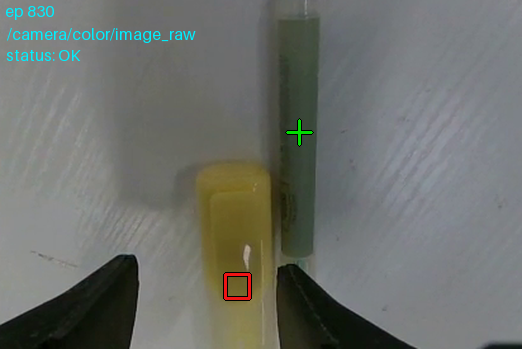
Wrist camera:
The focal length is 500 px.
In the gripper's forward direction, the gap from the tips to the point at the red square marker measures 0.006 m.
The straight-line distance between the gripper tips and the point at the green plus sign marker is 0.051 m.
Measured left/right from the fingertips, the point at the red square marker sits 0.010 m right.
